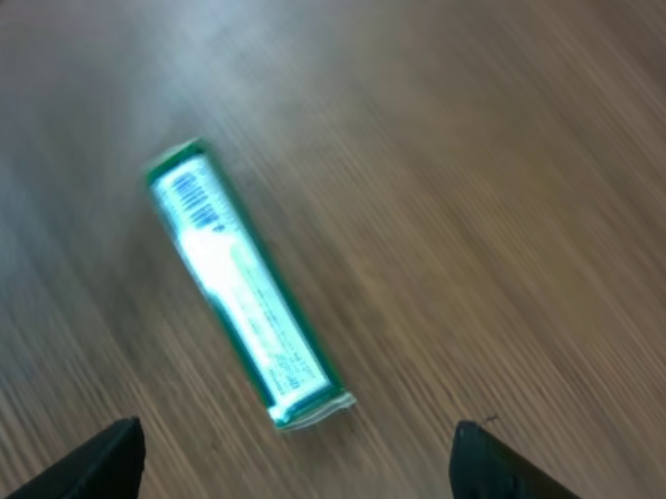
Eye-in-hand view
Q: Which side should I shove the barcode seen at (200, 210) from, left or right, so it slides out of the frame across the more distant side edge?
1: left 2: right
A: 1
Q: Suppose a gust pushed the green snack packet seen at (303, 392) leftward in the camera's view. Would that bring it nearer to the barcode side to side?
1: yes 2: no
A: 1
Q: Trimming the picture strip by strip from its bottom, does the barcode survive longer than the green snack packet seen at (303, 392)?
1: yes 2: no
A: 1
